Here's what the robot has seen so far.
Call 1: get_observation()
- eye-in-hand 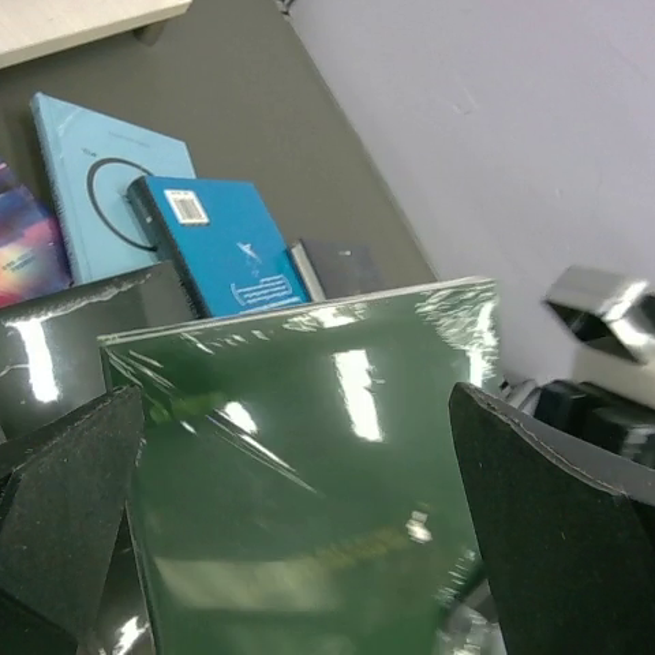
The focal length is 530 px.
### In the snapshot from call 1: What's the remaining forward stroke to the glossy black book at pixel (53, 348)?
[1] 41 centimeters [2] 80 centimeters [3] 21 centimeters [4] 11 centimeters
4

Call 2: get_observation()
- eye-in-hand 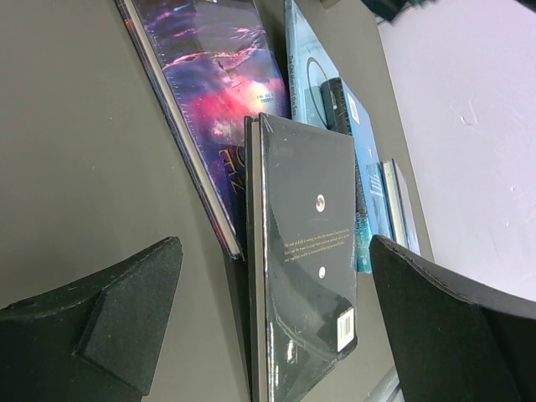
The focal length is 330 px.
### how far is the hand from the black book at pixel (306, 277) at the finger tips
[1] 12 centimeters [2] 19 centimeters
1

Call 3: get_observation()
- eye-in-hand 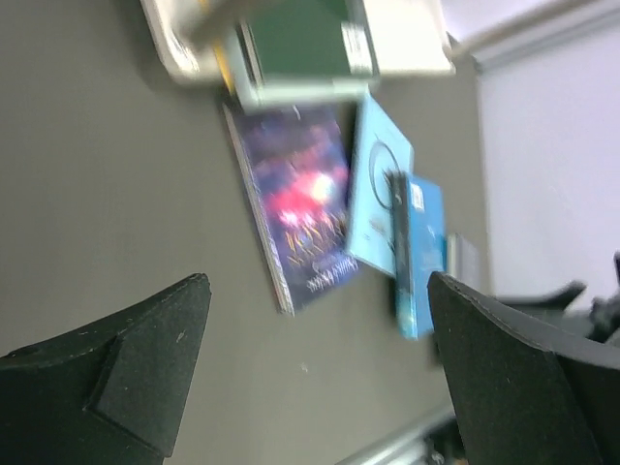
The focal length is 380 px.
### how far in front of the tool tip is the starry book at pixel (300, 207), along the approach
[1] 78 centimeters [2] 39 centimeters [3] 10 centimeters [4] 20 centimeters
4

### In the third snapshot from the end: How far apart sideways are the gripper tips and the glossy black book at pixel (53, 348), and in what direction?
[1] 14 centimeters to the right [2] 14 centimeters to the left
2

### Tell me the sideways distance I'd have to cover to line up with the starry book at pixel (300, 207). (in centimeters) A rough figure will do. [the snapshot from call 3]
2 centimeters to the left

